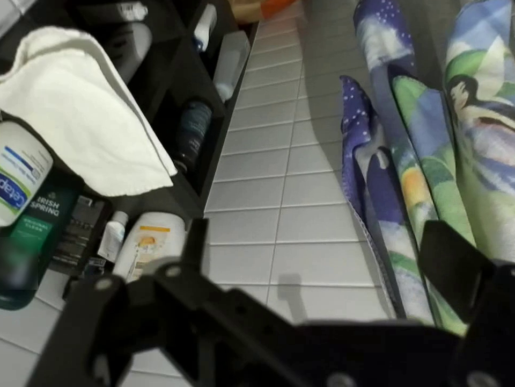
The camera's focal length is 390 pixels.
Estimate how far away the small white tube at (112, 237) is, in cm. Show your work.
Physical size ≈ 8.8 cm
Endpoints: (106, 259), (121, 212)
Size in pixels = √((121 − 106)² + (259 − 212)²) = 49 px
Distance from the camera = focal length × physical size / size in pixels = 390 × 8.8 / 49 = 70.0 cm
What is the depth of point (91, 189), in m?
0.68
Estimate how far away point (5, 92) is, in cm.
49.3
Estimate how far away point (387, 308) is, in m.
0.53
